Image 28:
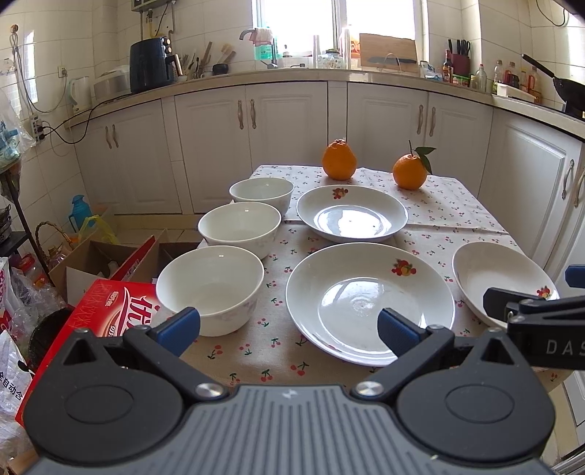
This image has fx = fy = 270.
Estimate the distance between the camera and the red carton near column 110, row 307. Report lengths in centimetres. 47.6
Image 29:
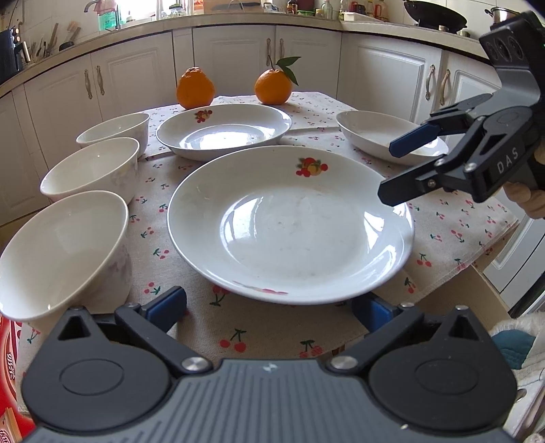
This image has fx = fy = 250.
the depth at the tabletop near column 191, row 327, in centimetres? 13.8
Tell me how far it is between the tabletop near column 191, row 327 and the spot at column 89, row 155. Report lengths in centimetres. 22.6
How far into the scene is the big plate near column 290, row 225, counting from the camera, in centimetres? 20.1
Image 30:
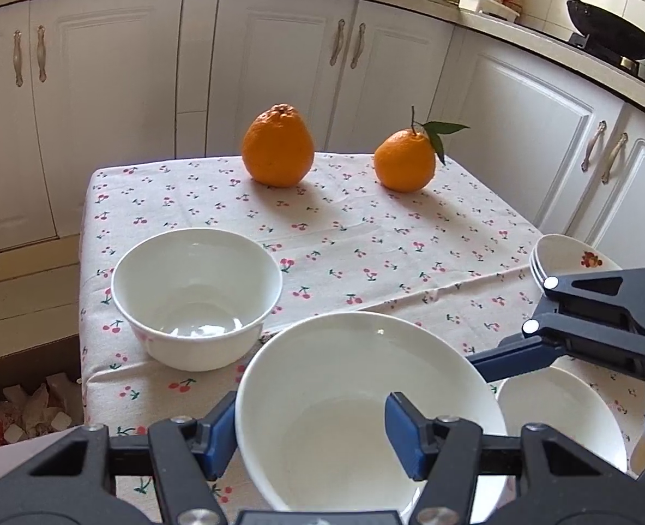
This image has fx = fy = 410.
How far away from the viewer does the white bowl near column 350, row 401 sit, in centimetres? 17.1
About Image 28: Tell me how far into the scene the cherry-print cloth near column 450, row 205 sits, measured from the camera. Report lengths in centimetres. 52.3
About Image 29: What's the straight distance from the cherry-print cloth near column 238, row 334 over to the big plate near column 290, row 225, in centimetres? 9.7
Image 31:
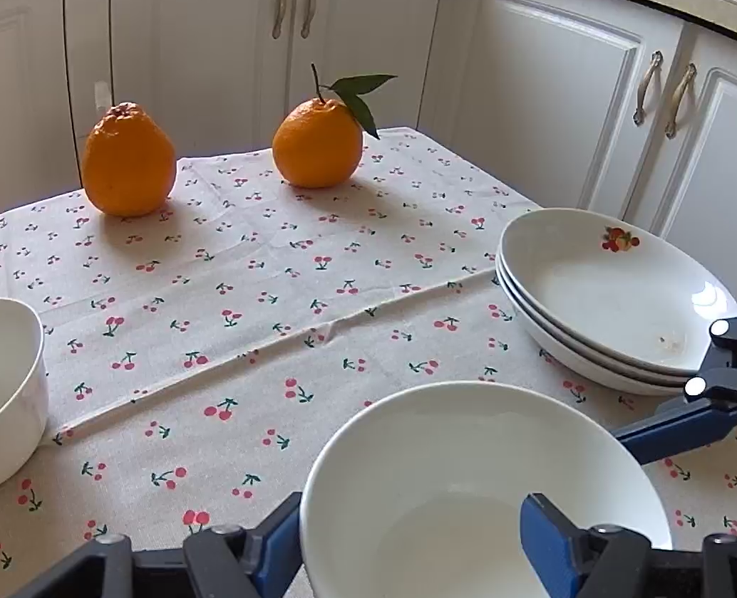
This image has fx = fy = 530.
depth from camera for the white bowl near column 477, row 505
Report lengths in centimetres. 17.0
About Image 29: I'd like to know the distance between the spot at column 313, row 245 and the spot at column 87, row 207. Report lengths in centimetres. 17.1
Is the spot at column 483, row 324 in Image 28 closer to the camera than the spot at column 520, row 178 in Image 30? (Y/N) Y
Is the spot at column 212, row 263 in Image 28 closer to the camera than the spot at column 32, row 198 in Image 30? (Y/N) Y
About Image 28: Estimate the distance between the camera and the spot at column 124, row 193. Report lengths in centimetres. 147.9
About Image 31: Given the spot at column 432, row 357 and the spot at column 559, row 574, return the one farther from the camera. spot at column 432, row 357
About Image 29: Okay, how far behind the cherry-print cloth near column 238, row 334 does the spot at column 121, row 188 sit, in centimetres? 5.8
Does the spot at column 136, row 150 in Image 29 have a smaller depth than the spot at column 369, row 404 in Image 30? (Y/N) N
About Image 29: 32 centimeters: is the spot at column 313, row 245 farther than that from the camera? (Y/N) N
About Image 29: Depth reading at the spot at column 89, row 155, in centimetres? 22.3
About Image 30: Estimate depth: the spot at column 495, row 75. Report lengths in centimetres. 105.0
